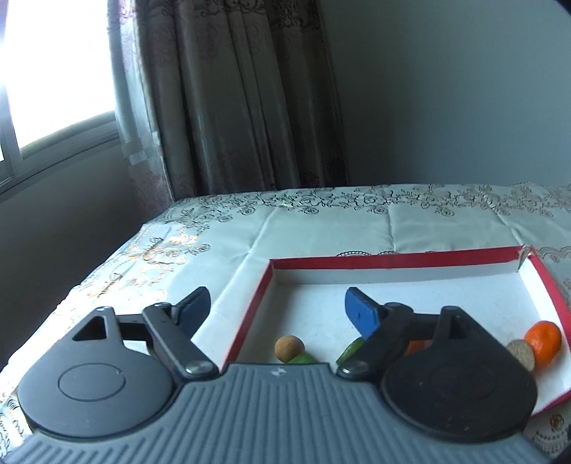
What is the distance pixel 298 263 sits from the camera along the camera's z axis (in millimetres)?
293

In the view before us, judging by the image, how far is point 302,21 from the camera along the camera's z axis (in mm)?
903

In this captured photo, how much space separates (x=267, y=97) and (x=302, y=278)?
69.8cm

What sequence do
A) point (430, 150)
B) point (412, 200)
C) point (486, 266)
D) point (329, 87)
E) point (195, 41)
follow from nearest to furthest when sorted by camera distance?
point (486, 266) → point (412, 200) → point (195, 41) → point (430, 150) → point (329, 87)

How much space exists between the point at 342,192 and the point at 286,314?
0.324 m

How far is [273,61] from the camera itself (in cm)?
76.6

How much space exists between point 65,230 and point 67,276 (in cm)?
14.3

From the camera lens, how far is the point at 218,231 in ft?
1.478

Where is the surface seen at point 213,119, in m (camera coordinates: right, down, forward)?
(-0.176, -0.288, 0.662)

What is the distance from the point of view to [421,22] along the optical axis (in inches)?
27.55

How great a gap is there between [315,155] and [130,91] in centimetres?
76.7

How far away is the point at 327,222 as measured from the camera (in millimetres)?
419

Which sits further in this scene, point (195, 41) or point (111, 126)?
point (111, 126)

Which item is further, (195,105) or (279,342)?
(195,105)

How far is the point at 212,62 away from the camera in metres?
0.633

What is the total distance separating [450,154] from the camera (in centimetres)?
89.5

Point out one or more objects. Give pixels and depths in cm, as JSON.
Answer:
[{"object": "red-rimmed white tray", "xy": [393, 259], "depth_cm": 26.5}, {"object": "small round brown fruit", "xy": [289, 349], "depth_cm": 19.8}]

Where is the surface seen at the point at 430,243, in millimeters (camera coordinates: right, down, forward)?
(206, 23, 321)
